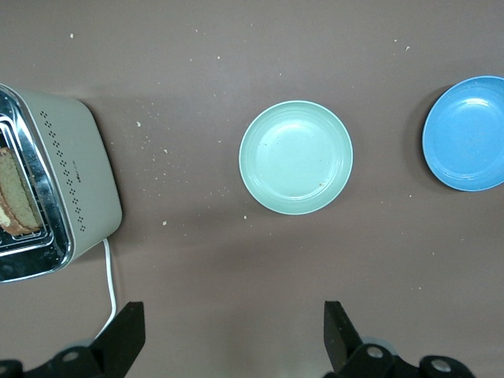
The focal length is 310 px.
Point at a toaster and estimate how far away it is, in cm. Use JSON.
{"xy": [50, 133], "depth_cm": 39.3}
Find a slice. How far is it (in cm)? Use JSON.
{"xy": [20, 218], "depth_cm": 35.2}
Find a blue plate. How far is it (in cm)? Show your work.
Pixel: (465, 124)
Edges: (463, 81), (463, 190)
Apparent span = 190 - 81 = 109 px
Actual span ≈ 18.9 cm
Depth = focal length × actual span / apparent span = 310 × 18.9 / 109 = 53.8 cm
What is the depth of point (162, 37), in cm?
51.2
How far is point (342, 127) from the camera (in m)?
0.520
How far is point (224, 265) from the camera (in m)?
0.592
